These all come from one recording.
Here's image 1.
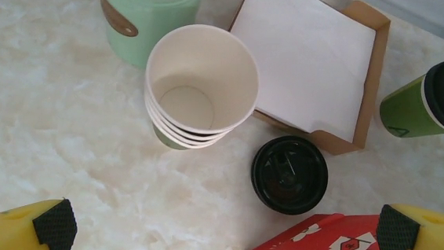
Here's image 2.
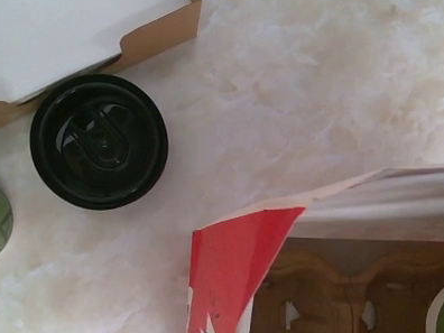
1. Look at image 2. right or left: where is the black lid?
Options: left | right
left
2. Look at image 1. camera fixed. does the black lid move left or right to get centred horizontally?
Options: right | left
left
